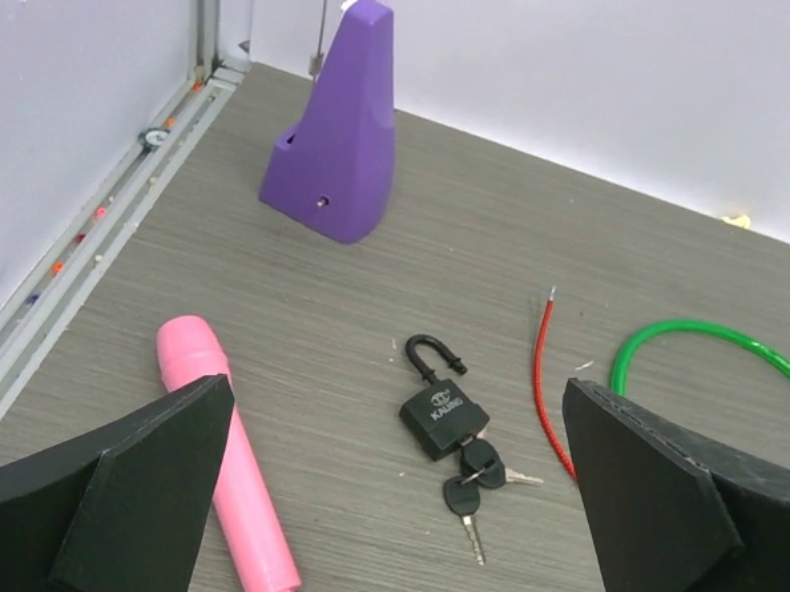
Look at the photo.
**Question:** My fingers vs the black padlock at x=443, y=418: how far apart, left to right? [cm]
**Answer:** 3.1 centimetres to the right

**Question:** tcp to the black padlock at x=443, y=418 along the approach axis, how far
[cm]
**Answer:** roughly 14.1 centimetres

**Question:** What is the depth value of the thin silver key at x=459, y=492? [cm]
**Answer:** roughly 42.3 centimetres

**Question:** Checking alignment with the thin silver key at x=459, y=492: does the arm go left or right?
**Answer:** right

